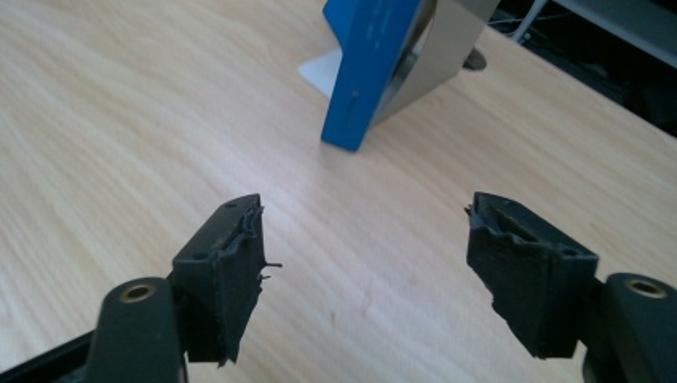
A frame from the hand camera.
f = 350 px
**The spot at pixel (363,75) is how far from the camera? In mm, please. Just the number.**
206

**Can you estimate how far the spot at pixel (604,109) is from the spot at pixel (171,136)? In mm, please. Just the number.**
413

**Has the spot at pixel (171,136) got more than 170 millimeters of space between it and the camera?**
yep

**The spot at pixel (146,40) closer than 100 millimeters to the lens?**
nope

**Is it the case that the spot at pixel (604,109) is closer to the camera than the spot at pixel (585,185)?**
nope

**In this photo, does the spot at pixel (256,101) lie less than 100 millimeters from the point the shot was taken from?**
nope

**How far off is the spot at pixel (463,222) from whoever took this picture? In mm, please. Just the number.**
238

